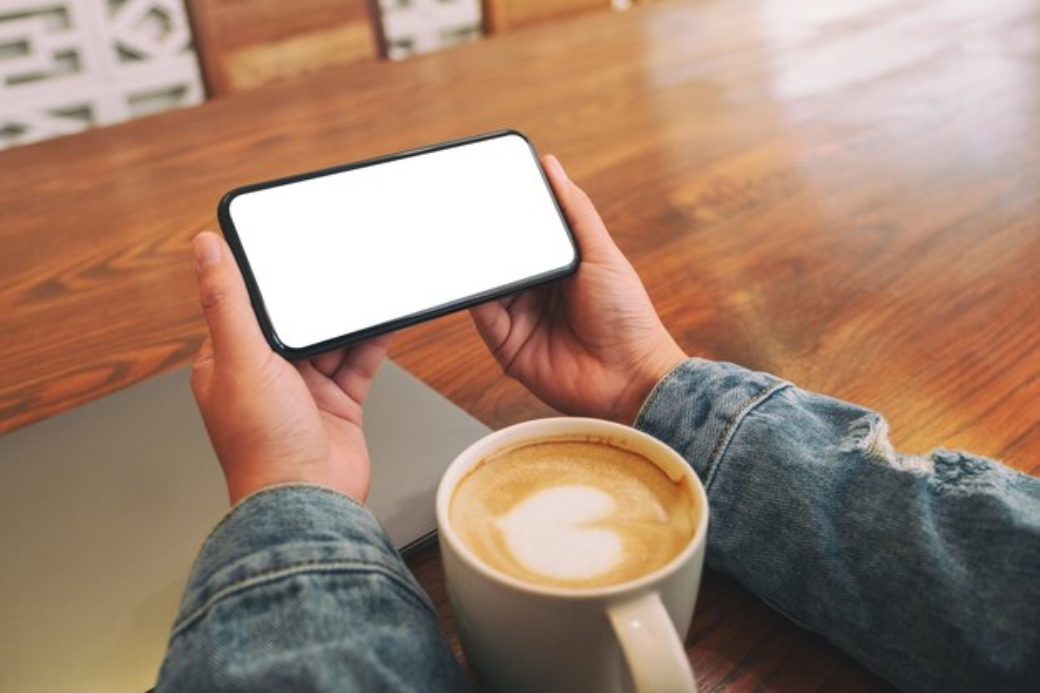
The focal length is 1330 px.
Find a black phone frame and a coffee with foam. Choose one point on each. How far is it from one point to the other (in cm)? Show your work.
Black phone frame: at (396, 321), depth: about 57.5 cm
Coffee with foam: at (572, 512), depth: about 47.5 cm
Difference in the image plane: about 10.1 cm
Depth difference = 57.5 - 47.5 = 10.0 cm
Total distance = sqrt(difference in the image plane^2 + depth difference^2) = sqrt(10.1^2 + 10.0^2) = 14.2 cm
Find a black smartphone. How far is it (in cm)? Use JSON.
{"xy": [394, 240], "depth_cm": 58.6}
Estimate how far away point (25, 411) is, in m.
0.64
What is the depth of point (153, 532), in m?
0.53
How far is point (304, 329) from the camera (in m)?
0.56
